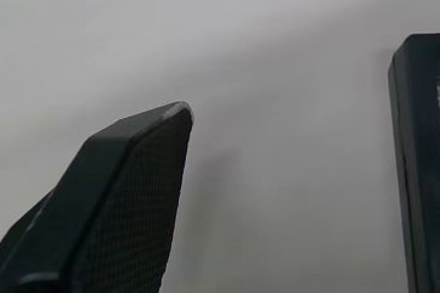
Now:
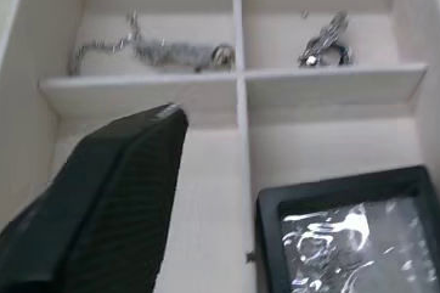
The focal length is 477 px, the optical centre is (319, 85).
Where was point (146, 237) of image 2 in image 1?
on the gripper
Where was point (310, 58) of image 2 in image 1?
out of view
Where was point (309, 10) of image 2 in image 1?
out of view
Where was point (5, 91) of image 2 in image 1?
out of view
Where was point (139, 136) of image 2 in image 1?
on the gripper
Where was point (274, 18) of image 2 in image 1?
out of view
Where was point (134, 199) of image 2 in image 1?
on the gripper
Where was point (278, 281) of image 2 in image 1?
moved
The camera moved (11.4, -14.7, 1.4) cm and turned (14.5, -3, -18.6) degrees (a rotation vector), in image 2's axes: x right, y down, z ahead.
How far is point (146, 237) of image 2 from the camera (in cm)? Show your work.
In image 1: it moves with the camera, so can't triangulate
Depth ≈ 7.6 cm
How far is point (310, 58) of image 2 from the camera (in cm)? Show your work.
In image 1: out of view, so can't triangulate
Depth ≈ 22.2 cm
